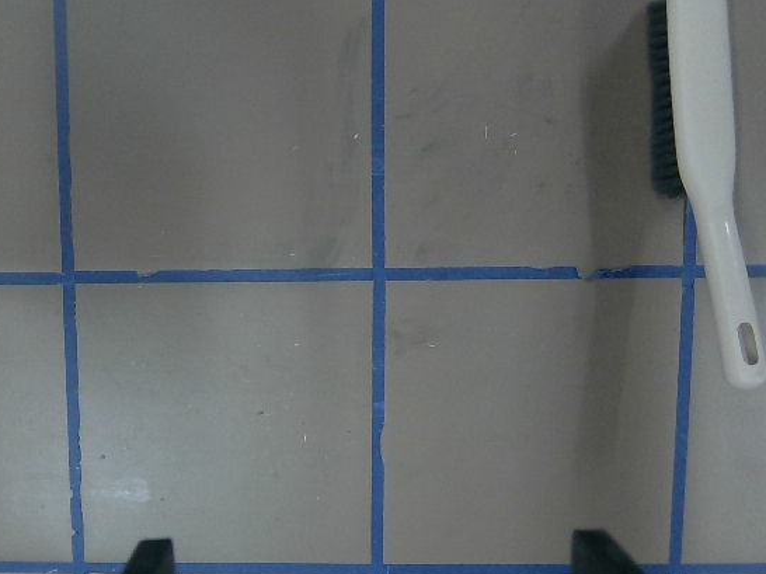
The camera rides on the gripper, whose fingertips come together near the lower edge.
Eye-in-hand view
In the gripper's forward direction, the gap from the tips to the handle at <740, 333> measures 26cm.
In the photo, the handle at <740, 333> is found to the right of the gripper.
